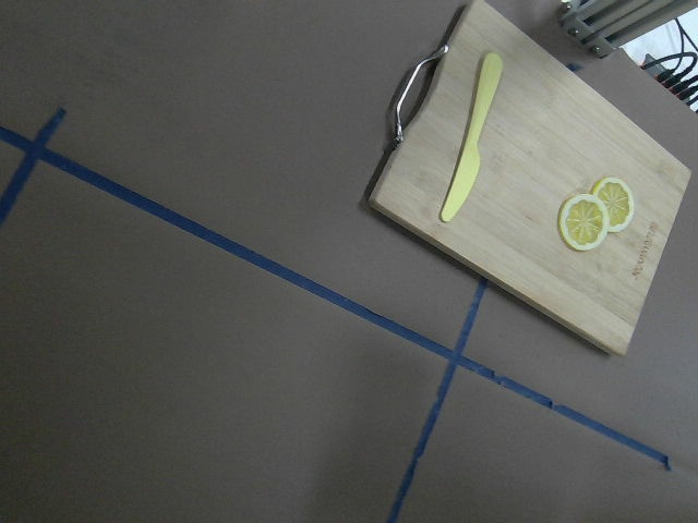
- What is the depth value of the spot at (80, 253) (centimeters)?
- 39.5 cm
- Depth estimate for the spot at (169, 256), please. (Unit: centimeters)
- 41.6 cm
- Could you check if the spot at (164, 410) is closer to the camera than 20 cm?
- No
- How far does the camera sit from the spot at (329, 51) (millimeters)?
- 465 mm
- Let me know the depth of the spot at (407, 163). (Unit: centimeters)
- 47.1 cm
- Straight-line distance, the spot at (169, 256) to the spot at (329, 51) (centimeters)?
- 23.4 cm
